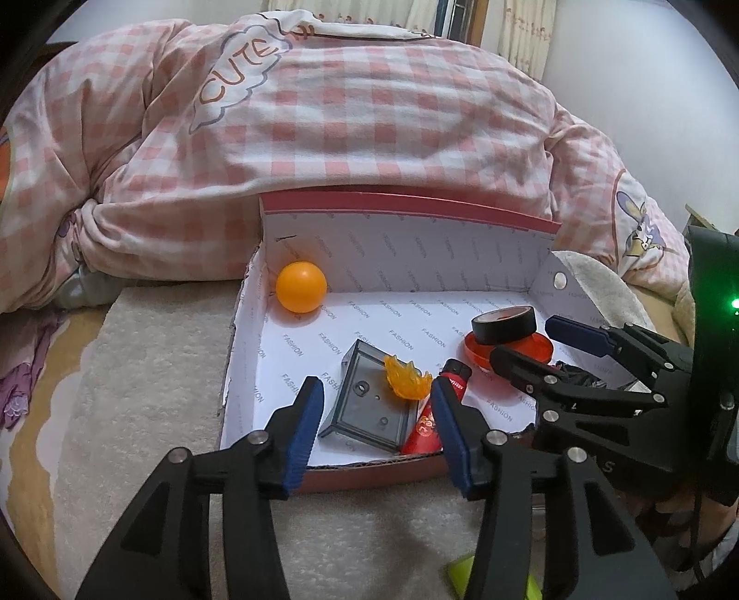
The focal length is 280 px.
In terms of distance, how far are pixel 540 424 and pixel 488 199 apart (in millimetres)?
198

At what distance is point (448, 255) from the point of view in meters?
0.240

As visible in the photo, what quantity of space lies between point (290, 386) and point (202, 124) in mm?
207

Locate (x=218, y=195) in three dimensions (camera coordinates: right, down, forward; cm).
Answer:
(-11.1, -8.0, 16.6)

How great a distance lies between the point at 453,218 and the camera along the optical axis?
214mm

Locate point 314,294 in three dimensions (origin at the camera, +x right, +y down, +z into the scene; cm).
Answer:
(-4.5, -1.1, 20.4)

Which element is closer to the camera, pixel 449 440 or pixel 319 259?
pixel 449 440

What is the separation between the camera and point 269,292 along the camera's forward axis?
0.724ft

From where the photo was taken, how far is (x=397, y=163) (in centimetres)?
19.0

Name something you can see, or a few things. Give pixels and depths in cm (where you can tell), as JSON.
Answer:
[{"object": "grey clear case", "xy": [370, 406]}, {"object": "red tube", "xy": [430, 425]}, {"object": "red disc", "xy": [481, 353], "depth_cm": 18.4}, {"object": "orange ball", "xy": [301, 287], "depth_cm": 19.8}, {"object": "black tape roll", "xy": [505, 324], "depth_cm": 17.3}, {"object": "cream towel", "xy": [139, 369], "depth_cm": 15.2}]

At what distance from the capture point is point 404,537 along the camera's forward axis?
111mm

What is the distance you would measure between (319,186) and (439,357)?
0.492ft

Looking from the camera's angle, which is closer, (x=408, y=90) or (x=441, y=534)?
(x=441, y=534)

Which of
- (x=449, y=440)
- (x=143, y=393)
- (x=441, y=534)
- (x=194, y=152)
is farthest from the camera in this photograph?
(x=194, y=152)

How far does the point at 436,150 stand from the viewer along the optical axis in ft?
0.648

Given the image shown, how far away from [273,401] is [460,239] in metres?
0.192

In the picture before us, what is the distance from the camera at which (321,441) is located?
0.146m

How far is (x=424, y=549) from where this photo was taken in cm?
10.6
